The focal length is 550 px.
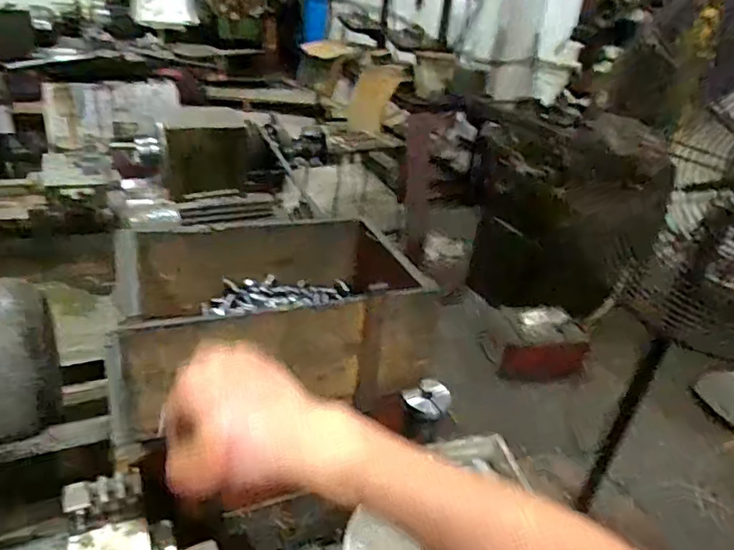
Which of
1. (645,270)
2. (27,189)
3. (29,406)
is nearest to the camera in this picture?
(29,406)

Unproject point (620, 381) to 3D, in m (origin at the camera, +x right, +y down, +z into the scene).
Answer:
(0.970, 0.407, 2.117)

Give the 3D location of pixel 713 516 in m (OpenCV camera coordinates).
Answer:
(1.091, 0.760, 1.737)

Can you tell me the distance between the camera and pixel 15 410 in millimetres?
593

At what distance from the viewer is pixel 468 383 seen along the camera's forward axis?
7.422 ft

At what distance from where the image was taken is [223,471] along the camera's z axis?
0.324 meters

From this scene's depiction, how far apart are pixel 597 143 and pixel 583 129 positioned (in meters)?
0.099

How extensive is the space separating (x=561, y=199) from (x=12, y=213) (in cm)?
188.8

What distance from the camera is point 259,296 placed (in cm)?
78.8

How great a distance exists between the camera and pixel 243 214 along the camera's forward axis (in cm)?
101.1

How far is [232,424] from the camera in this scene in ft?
1.063

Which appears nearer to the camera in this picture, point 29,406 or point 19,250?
point 29,406

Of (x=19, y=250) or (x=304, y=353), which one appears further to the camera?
(x=19, y=250)

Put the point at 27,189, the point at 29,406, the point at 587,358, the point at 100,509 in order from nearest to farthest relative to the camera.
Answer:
the point at 100,509 < the point at 29,406 < the point at 27,189 < the point at 587,358

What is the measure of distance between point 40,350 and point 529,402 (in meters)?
1.875

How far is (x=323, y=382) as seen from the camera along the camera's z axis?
0.661 metres

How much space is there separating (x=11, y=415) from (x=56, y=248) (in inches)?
33.34

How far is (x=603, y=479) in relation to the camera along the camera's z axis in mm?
1545

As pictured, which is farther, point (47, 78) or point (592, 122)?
point (47, 78)

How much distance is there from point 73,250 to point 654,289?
1.885 metres

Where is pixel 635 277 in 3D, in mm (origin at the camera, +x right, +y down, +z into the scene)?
(1003, 9, 2073)

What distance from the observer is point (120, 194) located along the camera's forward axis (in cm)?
120.6

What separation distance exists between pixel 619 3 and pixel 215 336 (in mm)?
2042
